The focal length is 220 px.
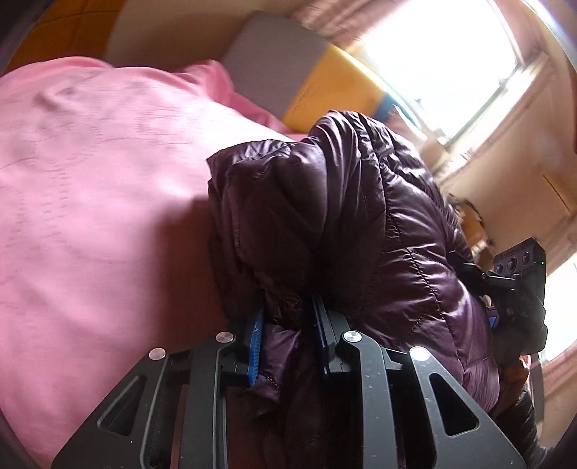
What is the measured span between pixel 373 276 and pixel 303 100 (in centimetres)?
99.9

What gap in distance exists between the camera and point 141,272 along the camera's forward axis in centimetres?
13.0

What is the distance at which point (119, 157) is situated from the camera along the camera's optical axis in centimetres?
17.0

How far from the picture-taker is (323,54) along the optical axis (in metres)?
0.73

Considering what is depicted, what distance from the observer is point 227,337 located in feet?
0.25

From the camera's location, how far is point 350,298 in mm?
105

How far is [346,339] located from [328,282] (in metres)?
0.04

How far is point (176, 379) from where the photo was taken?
61 millimetres

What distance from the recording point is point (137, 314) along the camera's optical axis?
0.11 m

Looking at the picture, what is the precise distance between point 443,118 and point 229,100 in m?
1.66

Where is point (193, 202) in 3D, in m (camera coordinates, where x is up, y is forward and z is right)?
(0.037, 0.196, -0.091)

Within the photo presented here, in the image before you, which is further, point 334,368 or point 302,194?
point 302,194

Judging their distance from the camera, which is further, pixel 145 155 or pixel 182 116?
pixel 182 116

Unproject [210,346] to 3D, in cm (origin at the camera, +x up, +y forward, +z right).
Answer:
(-3.8, 7.0, -2.9)

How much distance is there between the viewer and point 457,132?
53.52 inches

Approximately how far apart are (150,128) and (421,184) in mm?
304

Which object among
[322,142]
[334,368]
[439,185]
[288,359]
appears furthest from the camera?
[439,185]

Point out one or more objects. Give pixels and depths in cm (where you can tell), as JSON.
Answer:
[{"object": "shiny purple quilted puffer jacket", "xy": [360, 216], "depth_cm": 11.3}, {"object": "bright window", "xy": [443, 65]}, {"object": "pink bed cover", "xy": [90, 198]}]
